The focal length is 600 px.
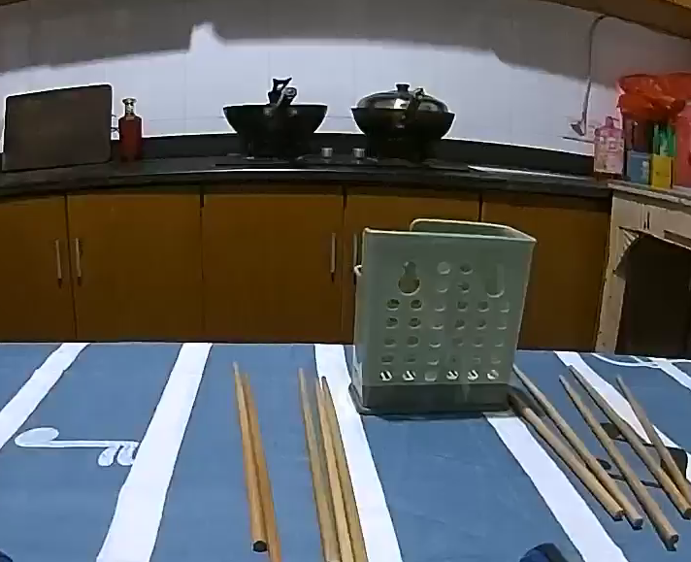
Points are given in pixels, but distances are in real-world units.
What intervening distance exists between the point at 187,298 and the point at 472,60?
1.360 m

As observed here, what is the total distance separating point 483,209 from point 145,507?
1.464 m

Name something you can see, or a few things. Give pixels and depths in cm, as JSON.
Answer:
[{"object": "green perforated utensil holder", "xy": [442, 319], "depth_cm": 45.1}]

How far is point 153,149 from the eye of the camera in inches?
80.62

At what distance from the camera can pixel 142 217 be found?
1.555 m

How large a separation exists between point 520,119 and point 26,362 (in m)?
2.040

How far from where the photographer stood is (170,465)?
0.362m

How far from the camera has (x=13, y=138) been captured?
6.322 ft

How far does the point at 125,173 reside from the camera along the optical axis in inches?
62.27

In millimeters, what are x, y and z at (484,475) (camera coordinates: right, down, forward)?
(95, 126, 375)

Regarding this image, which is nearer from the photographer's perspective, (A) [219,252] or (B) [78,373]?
(B) [78,373]

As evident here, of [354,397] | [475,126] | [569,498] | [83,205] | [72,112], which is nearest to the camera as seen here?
[569,498]

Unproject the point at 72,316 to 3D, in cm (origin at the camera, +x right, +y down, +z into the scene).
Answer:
(-78.3, 8.5, 159.1)

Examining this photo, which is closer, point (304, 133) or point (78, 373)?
point (78, 373)

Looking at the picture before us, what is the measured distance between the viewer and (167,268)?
1593 mm

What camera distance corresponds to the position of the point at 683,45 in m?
2.155

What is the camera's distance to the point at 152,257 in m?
1.581

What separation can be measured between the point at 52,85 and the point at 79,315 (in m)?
0.978
